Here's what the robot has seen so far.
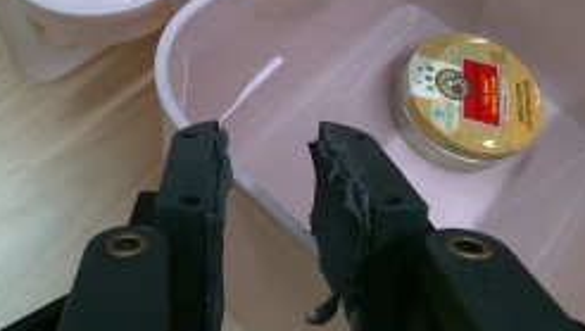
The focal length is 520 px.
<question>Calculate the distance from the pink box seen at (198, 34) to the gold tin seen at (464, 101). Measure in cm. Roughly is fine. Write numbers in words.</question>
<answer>Seventeen centimetres</answer>
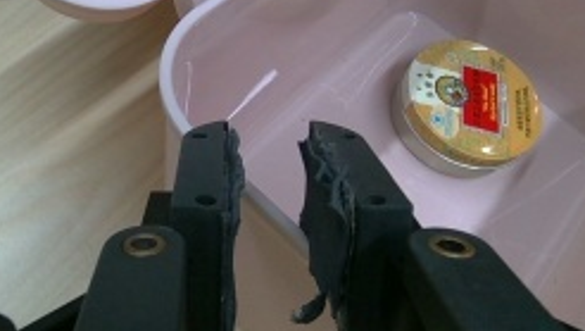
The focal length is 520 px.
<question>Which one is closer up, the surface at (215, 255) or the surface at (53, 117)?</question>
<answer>The surface at (215, 255)</answer>
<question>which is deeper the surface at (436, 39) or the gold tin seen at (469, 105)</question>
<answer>The surface at (436, 39)</answer>
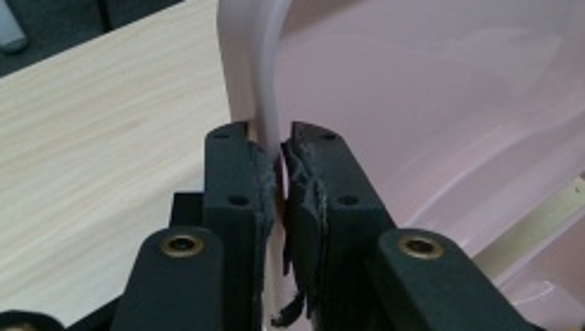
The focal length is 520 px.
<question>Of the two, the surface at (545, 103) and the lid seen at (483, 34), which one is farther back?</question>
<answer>The surface at (545, 103)</answer>
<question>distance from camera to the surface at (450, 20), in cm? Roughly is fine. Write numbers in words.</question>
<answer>Nineteen centimetres</answer>
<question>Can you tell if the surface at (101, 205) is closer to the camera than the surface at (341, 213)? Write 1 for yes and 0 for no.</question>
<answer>0</answer>
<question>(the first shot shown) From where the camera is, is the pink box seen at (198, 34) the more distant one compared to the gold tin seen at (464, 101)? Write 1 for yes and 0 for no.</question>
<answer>0</answer>
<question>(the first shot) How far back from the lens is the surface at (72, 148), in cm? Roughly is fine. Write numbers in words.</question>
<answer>Twenty-three centimetres</answer>
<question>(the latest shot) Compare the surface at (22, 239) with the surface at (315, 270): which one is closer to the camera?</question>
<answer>The surface at (315, 270)</answer>
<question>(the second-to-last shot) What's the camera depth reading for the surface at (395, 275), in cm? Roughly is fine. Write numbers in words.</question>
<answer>Eight centimetres</answer>
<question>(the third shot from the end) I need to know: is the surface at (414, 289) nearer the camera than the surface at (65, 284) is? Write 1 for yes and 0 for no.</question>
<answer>1</answer>
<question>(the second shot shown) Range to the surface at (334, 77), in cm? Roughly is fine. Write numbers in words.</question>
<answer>Twenty-eight centimetres</answer>
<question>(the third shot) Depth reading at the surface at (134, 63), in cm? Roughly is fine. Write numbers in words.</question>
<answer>Forty-five centimetres</answer>
